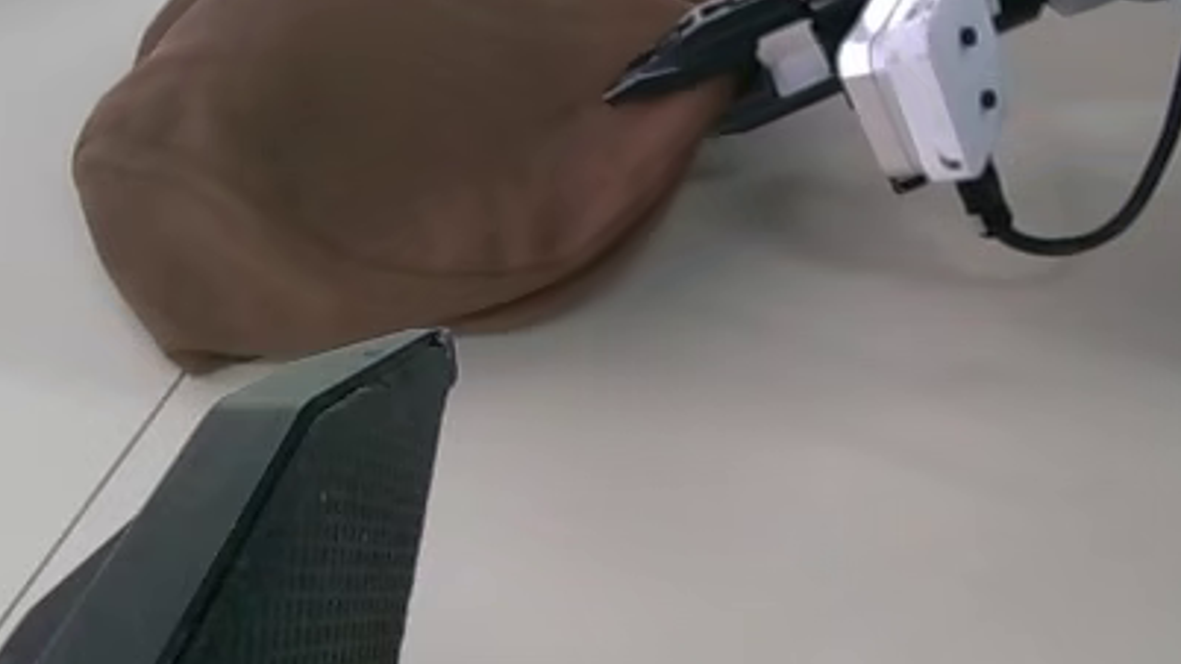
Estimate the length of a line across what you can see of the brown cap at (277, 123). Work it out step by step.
Real size ≈ 17.1 cm
Edge pixels: (77, 153), (615, 75)
Size in pixels = sqrt((615 - 77)^2 + (153 - 75)^2) = 544 px
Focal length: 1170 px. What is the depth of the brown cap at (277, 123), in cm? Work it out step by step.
Depth = focal length * real size / size in pixels = 1170 * 17.1 / 544 = 36.8 cm
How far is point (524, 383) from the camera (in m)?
0.36
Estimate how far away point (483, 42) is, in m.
0.35
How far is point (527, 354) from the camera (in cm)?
36.7
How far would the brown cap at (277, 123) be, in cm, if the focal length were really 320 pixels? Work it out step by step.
Depth = focal length * real size / size in pixels = 320 * 17.1 / 544 = 10.1 cm
